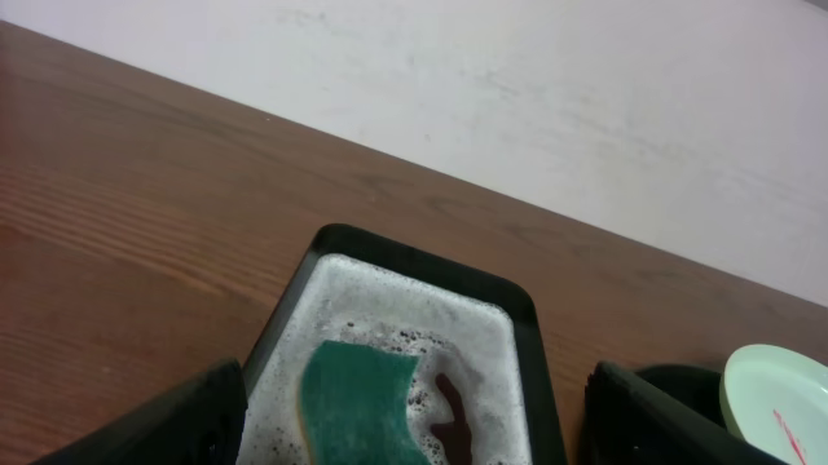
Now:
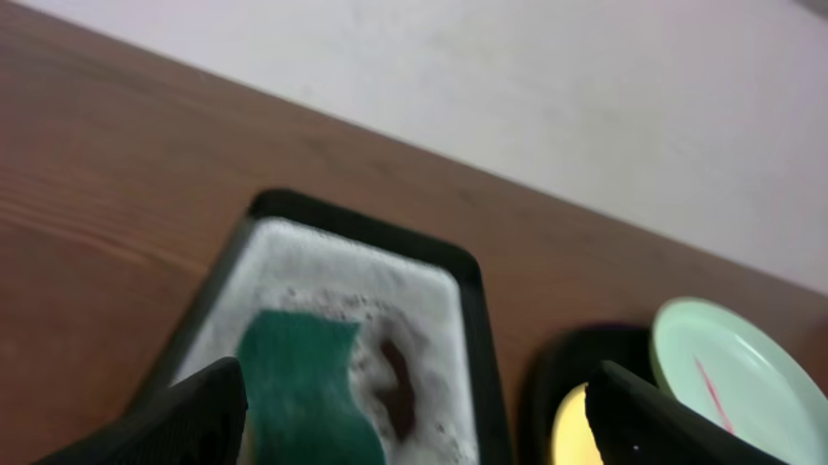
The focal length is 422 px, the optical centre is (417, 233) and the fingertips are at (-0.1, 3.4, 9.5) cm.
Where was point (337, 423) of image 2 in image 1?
[396, 457]
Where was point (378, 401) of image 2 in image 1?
[434, 436]
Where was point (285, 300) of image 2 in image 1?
[344, 332]
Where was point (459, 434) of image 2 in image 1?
out of view
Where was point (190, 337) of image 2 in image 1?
[259, 367]
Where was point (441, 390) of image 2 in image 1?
[497, 430]
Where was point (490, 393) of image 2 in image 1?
[549, 435]
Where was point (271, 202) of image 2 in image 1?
[332, 237]
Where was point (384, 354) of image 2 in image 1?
[440, 389]
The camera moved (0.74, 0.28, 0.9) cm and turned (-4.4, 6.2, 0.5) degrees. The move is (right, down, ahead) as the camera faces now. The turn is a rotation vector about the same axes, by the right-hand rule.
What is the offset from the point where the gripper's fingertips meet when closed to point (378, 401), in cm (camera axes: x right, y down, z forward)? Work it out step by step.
In image 1: (434, 436)
Lens distortion: small, but there's too little parallax to triangulate reliably
Estimated depth ≈ 25.2 cm
Right of the camera = (x - centre x) · depth / focal length = (378 - 417) · 25.2 / 422 = -2.3 cm
Down from the camera = (y - centre y) · depth / focal length = (401 - 233) · 25.2 / 422 = 10.0 cm
Offset = (right, down, depth) - fingertips = (-2.3, 10.0, 25.2) - (-0.1, 3.4, 9.5) = (-2.2, 6.6, 15.7) cm
Would the fingertips close on that exact spot? no
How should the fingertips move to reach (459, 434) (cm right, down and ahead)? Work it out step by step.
In image 1: out of view, so can't triangulate
Estimated depth ≈ 25.6 cm
Right of the camera = (x - centre x) · depth / focal length = (459 - 417) · 25.6 / 422 = 2.5 cm
Down from the camera = (y - centre y) · depth / focal length = (434 - 233) · 25.6 / 422 = 12.2 cm
Offset = (right, down, depth) - fingertips = (2.5, 12.2, 25.6) - (-0.1, 3.4, 9.5) = (2.6, 8.8, 16.1) cm
Would the fingertips close on that exact spot? no
